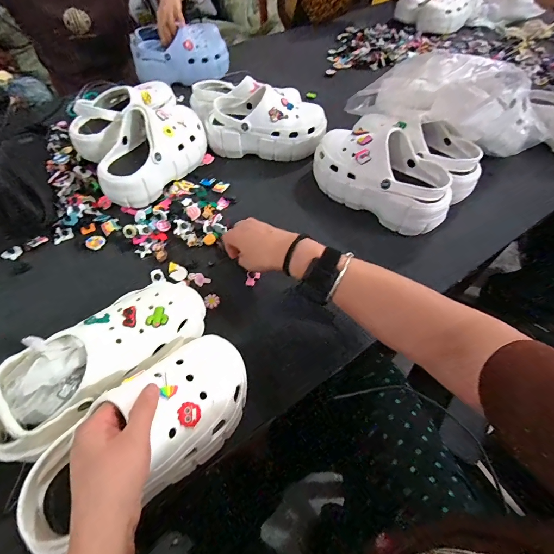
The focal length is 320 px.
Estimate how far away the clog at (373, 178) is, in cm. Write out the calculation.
Endpoints: (321, 140), (449, 208)
Actual span: about 26.0 cm
Apparent span = sqrt((449 - 321)^2 + (208 - 140)^2) = 145 px
Distance from the camera = focal length * actual span / apparent span = 320 * 26.0 / 145 = 57.4 cm
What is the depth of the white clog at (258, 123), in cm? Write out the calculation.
Endpoints: (205, 120), (326, 128)
Actual span: about 25.7 cm
Apparent span = sqrt((326 - 205)^2 + (128 - 120)^2) = 121 px
Distance from the camera = focal length * actual span / apparent span = 320 * 25.7 / 121 = 68.0 cm
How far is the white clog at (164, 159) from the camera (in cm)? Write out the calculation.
Endpoints: (99, 162), (201, 162)
Actual span: about 19.7 cm
Apparent span = 201 - 99 = 102 px
Distance from the camera = focal length * actual span / apparent span = 320 * 19.7 / 102 = 61.8 cm
